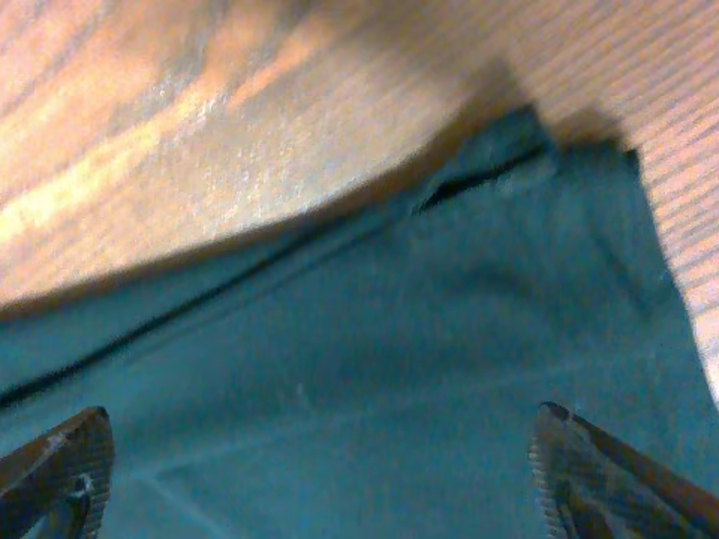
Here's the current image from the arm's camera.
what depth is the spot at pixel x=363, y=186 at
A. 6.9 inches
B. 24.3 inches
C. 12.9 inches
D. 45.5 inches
A.
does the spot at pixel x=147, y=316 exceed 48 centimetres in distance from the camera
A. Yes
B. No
B.
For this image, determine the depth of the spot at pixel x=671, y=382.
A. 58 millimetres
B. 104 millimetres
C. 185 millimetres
C.
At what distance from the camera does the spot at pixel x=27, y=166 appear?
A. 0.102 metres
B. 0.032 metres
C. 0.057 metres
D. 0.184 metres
D.
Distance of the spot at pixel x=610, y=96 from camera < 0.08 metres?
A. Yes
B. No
B.
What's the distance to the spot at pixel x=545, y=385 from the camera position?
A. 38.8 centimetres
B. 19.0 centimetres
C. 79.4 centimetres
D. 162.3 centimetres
B.
